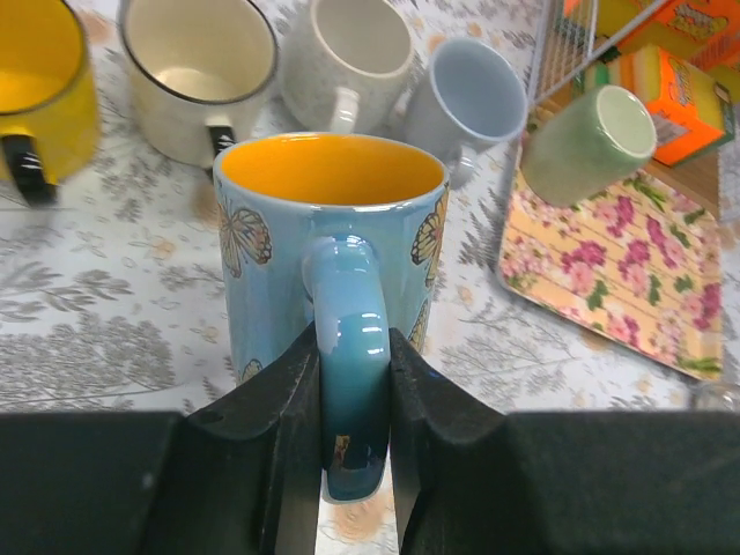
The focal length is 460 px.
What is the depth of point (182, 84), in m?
0.333
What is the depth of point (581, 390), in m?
0.417
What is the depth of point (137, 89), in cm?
26.3
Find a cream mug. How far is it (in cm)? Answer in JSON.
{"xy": [201, 57], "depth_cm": 31.8}
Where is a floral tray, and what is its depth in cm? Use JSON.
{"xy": [622, 263], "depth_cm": 47.4}
